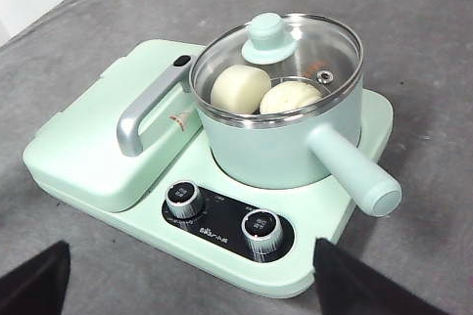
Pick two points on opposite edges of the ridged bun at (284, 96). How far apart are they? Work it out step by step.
Real size ≈ 5.3 cm
Opposite edges: (262, 100), (318, 91)
Size in the image = √((318 − 262)² + (100 − 91)²) = 57 px
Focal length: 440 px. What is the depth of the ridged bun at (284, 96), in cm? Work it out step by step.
Distance = focal length × real size ÷ size in the image = 440 × 5.3 ÷ 57 = 40.9 cm
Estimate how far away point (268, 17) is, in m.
0.381
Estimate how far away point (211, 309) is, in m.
0.407
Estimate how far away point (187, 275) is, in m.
0.439
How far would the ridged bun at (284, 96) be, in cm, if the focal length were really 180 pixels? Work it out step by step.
Distance = focal length × real size ÷ size in the image = 180 × 5.3 ÷ 57 = 16.7 cm
